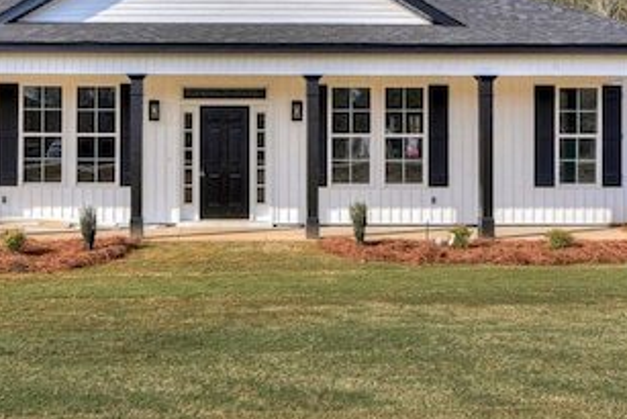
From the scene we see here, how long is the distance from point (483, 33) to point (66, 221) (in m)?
7.65

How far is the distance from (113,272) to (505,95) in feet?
25.2

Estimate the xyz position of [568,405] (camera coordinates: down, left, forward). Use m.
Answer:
(1.18, -1.53, 4.60)

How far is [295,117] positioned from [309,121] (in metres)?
1.42

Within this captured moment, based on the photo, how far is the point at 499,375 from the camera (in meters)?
5.12

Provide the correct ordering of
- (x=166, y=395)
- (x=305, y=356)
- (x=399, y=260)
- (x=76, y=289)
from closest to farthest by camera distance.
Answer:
(x=166, y=395) < (x=305, y=356) < (x=76, y=289) < (x=399, y=260)

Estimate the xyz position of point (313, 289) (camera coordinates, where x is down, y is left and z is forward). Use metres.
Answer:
(0.85, 0.03, 7.70)

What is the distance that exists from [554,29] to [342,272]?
616 cm

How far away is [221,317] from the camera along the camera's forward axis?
6.39 meters

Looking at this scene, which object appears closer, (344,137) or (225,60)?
(225,60)

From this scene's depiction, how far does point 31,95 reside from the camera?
11486 millimetres

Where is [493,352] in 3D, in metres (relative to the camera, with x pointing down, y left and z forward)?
(1.07, -1.34, 5.64)

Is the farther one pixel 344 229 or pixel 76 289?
pixel 344 229

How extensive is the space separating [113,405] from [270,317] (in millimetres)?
2392

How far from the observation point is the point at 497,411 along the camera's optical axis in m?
4.45

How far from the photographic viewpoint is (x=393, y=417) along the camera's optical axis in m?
4.27

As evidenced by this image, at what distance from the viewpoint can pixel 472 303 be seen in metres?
7.26

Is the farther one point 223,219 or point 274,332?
point 223,219

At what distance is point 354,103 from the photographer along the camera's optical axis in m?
12.3

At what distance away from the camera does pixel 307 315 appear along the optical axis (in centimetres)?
657

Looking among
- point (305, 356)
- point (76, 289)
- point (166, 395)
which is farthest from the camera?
point (76, 289)

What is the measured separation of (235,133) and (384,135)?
8.60 feet

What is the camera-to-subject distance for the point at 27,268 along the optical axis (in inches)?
324
